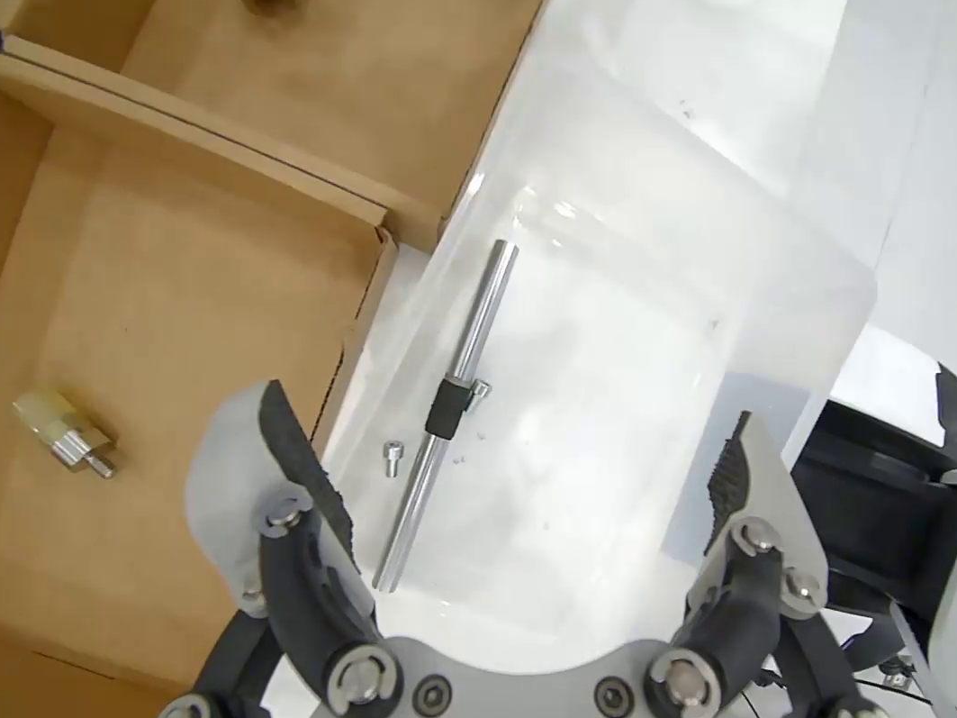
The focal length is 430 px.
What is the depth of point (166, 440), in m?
0.24
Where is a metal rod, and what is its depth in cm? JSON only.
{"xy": [464, 351], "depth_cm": 26.6}
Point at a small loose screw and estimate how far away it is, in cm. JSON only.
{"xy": [391, 454], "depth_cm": 26.6}
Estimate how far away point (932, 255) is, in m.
1.06
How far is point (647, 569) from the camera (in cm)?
30.5
